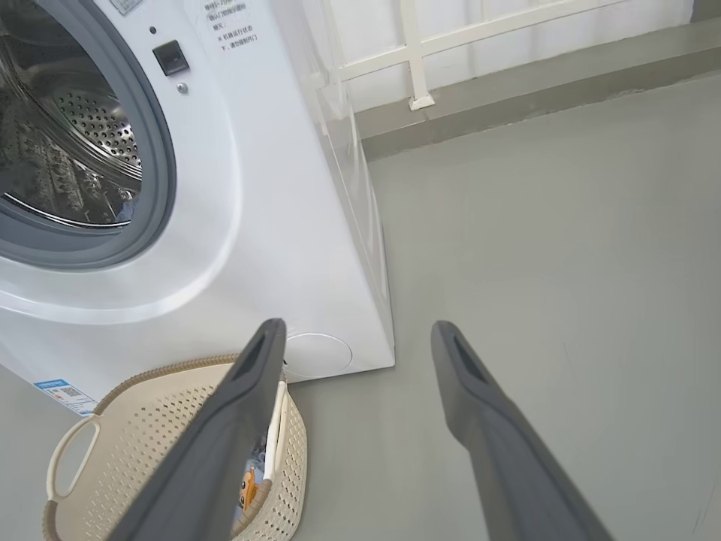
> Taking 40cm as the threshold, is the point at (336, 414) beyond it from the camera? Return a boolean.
true
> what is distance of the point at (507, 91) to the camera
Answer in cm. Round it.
roughly 100cm
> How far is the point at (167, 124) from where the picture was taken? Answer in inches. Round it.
roughly 12in
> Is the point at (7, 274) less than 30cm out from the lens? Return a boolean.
false
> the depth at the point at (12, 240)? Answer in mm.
roughly 401mm
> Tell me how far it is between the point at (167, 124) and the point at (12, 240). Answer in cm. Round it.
roughly 26cm
